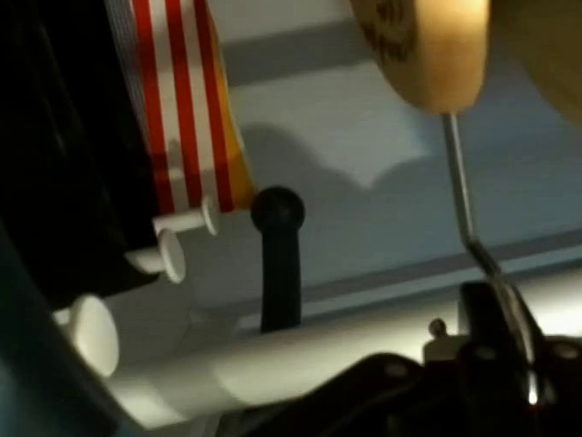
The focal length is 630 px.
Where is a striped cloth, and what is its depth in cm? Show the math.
Position in the image: (172, 53)
Opposite edges: (129, 80), (221, 59)
Span in pixels = √((221 − 129)² + (80 − 59)²) = 94 px
Physical span ≈ 4.5 cm
Depth = focal length × physical span ÷ span in pixels = 630 × 4.5 ÷ 94 = 30.2 cm
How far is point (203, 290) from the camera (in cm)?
48.4
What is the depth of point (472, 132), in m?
0.486
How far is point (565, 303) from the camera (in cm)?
22.1
